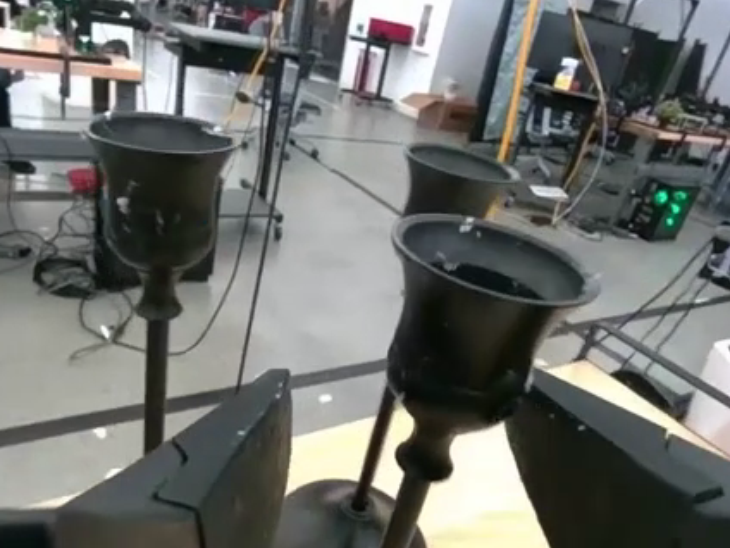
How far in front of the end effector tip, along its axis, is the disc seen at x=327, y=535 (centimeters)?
7.6 cm along the approach axis.
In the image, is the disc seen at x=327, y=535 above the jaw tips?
No.
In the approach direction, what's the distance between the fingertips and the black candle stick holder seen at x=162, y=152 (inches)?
0.5 in in the pointing direction.
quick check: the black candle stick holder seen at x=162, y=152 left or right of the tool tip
Should be left.
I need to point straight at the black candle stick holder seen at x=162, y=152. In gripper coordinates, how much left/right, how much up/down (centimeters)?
You'd move 4.5 cm left and 4.3 cm up.
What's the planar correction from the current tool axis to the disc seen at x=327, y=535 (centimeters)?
It's 1.6 cm left and 11.0 cm down.
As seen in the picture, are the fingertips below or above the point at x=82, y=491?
In the picture, the fingertips are above the point at x=82, y=491.
